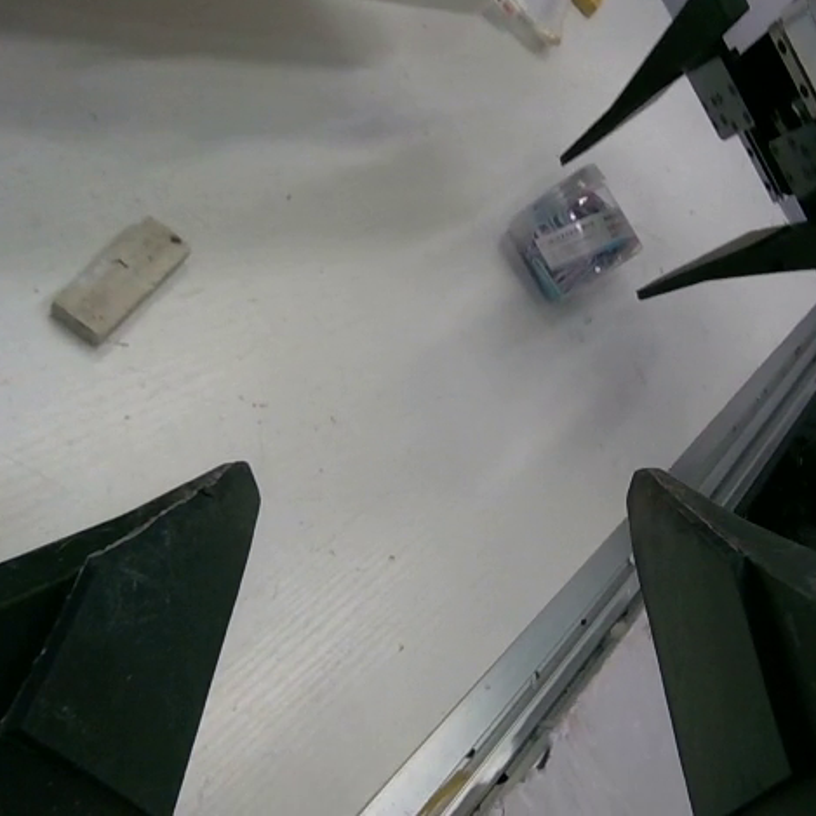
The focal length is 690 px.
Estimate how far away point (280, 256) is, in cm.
31.1
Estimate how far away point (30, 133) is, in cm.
26.1
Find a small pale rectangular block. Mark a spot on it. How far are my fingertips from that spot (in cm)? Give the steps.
Where the fingertips would meet: at (439, 482), depth ≈ 14.9 cm
Small pale rectangular block: at (120, 280), depth ≈ 25.5 cm
Forward = object depth − fingertip depth = 25.5 − 14.9 = 10.6 cm
Right of the fingertips ≈ -12.4 cm
Down from the fingertips ≈ -6.3 cm
Total distance = √(forward² + right² + down²) = √(10.6² + (-12.4)² + (-6.3)²) = 17.5 cm
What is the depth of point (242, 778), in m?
0.241
